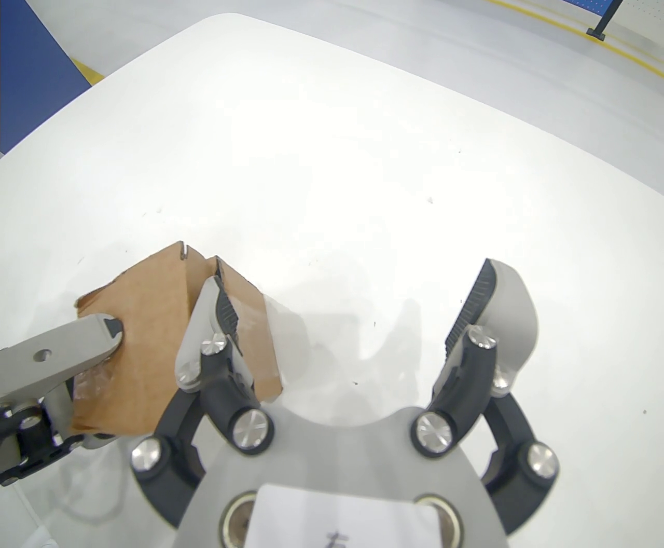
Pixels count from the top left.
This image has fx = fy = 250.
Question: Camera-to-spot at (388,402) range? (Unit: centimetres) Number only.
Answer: 18.2

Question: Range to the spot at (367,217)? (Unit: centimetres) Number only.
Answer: 24.7

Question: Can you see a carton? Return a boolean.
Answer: true

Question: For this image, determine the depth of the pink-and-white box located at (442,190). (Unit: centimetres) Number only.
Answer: no pink-and-white box in this image

